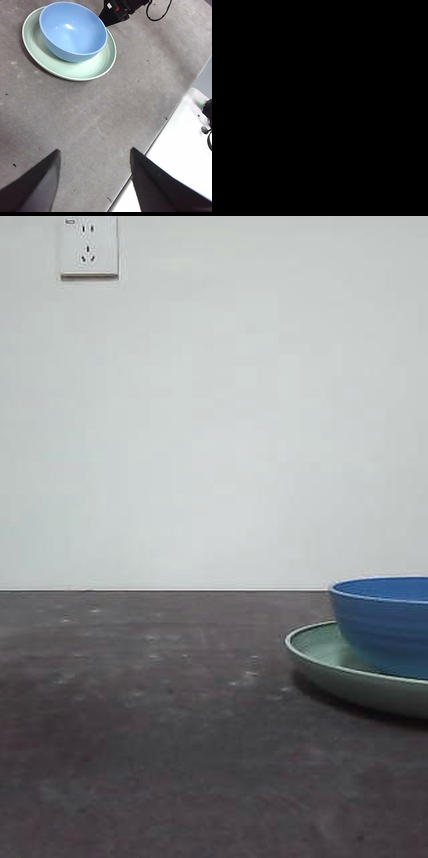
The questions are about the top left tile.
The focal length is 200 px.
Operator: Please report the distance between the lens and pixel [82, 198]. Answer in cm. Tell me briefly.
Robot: The camera's distance to pixel [82, 198] comes out to 31.2 cm.
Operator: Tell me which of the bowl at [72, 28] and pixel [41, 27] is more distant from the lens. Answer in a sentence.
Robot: When the bowl at [72, 28] and pixel [41, 27] are compared by camera distance, the farther is the bowl at [72, 28].
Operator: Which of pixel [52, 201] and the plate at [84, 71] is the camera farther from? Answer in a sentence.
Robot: When pixel [52, 201] and the plate at [84, 71] are compared by camera distance, the farther is the plate at [84, 71].
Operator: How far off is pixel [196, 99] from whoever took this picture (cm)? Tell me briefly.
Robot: Pixel [196, 99] is at a depth of 52.6 cm.
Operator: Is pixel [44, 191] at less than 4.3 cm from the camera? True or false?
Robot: false
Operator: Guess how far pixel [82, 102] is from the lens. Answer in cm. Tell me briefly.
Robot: The scene depth at pixel [82, 102] is 39.2 cm.
